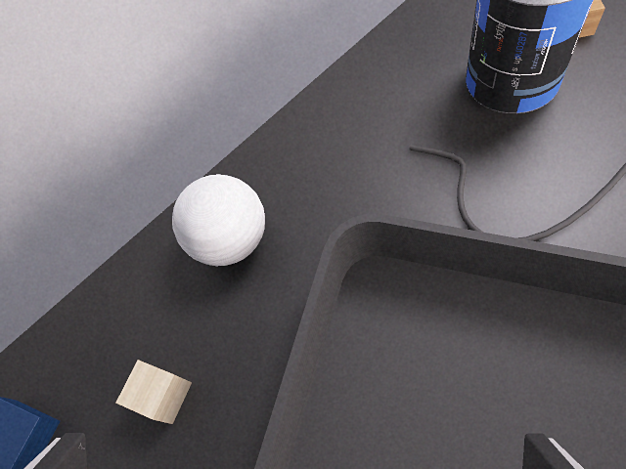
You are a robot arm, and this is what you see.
what is distance of the can at <521, 51> to the camera
Answer in millimeters.
Answer: 336 millimeters
Range to the ball at <218, 220> in millimeters?
Answer: 326 millimeters
depth of the bin at <452, 353>
Answer in millimeters.
Answer: 319 millimeters
is the point at <51, 150> further away than 900 millimeters from cam
Answer: No
Say whether the point at <51, 351> sits closer to the lens than the point at <28, 102> does.
Answer: Yes
The point at <286, 16> nearer to the lens than the block at <154, 393>?
Answer: No
Need depth of the point at <235, 340> from the camera. Answer in millimeters.
Answer: 351 millimeters
